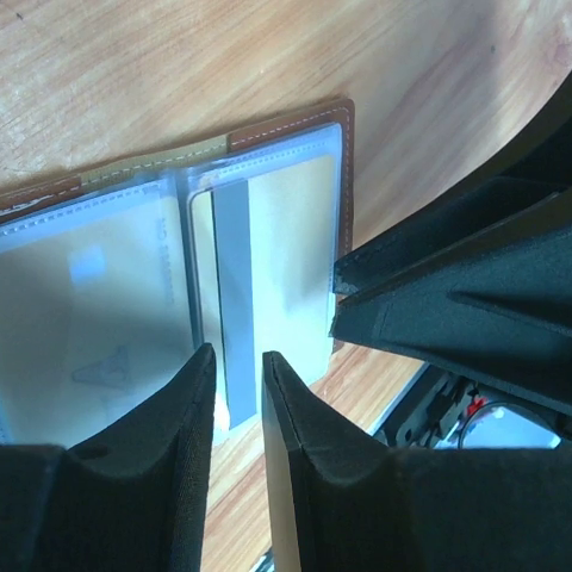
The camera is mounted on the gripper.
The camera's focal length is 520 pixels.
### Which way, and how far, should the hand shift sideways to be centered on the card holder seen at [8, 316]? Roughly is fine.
Left 2 in

